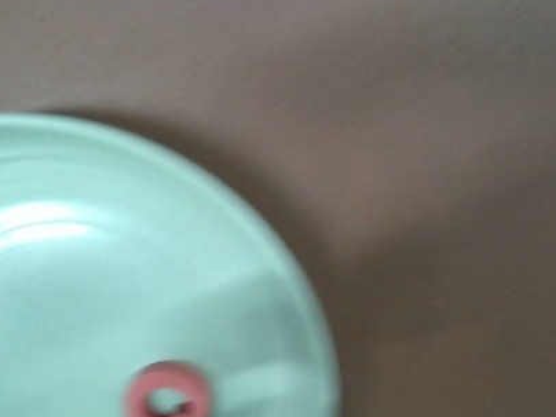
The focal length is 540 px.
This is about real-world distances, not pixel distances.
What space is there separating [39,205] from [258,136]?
82 mm

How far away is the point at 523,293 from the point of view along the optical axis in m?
0.20

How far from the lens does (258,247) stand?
17.6 cm

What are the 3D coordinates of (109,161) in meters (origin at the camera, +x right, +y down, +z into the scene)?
(-0.056, -0.015, 0.179)

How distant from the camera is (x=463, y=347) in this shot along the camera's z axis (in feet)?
0.67

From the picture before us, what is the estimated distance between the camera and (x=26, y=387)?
20.7 centimetres

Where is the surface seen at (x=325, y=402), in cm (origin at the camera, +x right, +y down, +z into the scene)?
(1.6, 6.7, 17.9)

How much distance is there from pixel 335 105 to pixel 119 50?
7.5 centimetres

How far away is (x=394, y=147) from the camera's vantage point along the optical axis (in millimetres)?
190

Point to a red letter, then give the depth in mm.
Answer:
[171,405], 204 mm

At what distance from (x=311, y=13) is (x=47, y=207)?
114 millimetres

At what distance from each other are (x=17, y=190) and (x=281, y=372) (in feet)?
0.38

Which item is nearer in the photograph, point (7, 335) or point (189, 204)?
point (189, 204)

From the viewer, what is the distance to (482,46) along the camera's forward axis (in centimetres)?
18.4

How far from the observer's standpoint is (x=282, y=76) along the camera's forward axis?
0.19 m

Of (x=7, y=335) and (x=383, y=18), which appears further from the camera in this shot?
(x=7, y=335)

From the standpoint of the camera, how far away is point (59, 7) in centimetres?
18.4
